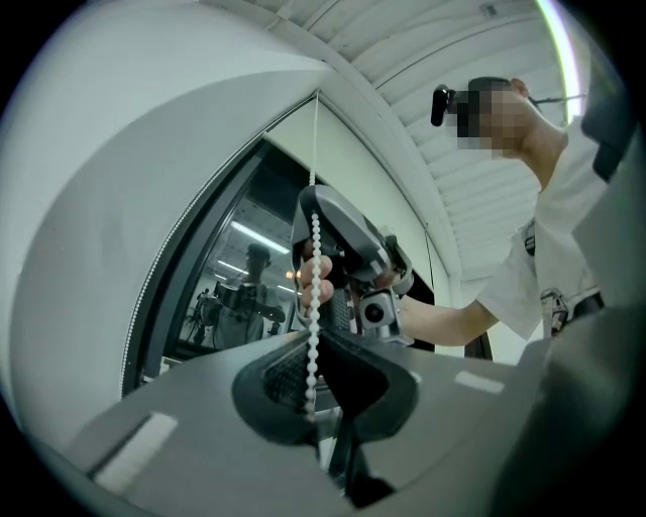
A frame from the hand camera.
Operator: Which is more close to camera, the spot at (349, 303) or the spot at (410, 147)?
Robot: The spot at (349, 303).
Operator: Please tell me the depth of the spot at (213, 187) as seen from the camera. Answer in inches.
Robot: About 10.0 inches.
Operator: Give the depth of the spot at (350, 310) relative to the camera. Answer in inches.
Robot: About 5.4 inches.
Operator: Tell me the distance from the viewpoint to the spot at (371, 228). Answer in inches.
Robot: About 5.2 inches.
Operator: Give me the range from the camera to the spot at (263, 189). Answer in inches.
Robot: About 15.4 inches.
